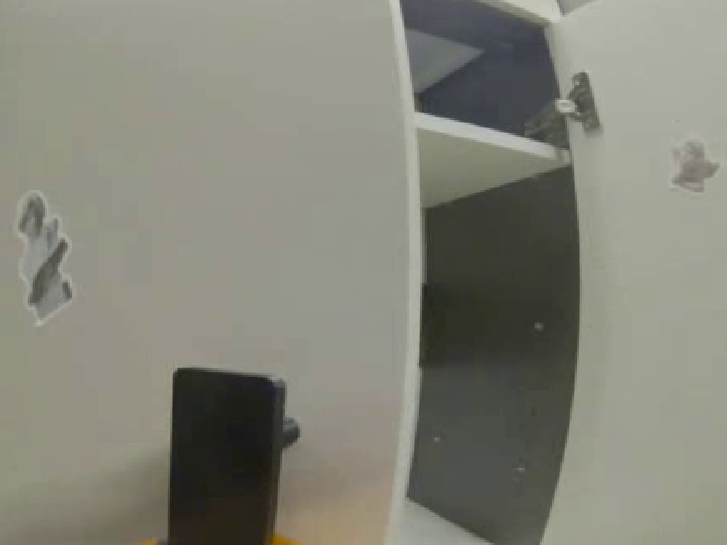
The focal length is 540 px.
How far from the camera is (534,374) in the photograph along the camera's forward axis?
20.01 inches

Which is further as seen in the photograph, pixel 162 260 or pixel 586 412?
pixel 586 412

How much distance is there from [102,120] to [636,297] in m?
0.404

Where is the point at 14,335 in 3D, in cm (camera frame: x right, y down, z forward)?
(-16.2, 3.5, 21.0)

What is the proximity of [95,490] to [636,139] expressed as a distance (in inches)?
18.44

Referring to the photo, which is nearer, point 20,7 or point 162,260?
point 162,260

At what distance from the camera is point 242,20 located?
7.91 inches

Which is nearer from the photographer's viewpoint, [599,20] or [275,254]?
[275,254]

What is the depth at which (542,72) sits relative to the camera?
1.644 feet

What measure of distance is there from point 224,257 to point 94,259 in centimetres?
6.3

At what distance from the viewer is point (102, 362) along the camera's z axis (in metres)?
0.195

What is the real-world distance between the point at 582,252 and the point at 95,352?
1.351ft

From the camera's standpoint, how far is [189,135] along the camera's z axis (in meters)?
0.199

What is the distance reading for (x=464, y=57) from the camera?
60.3 cm

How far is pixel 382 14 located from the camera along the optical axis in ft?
0.600

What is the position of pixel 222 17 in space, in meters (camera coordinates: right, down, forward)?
(-0.053, -0.127, 0.203)

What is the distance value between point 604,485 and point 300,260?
14.85 inches

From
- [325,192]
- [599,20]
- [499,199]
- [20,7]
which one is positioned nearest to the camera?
[325,192]

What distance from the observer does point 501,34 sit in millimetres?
522

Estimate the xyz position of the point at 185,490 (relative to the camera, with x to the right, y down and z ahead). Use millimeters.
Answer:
(-48, 73, 137)

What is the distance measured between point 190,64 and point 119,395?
162 millimetres

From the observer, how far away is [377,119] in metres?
0.180

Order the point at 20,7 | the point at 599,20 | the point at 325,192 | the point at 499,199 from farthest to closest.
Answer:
1. the point at 499,199
2. the point at 599,20
3. the point at 20,7
4. the point at 325,192
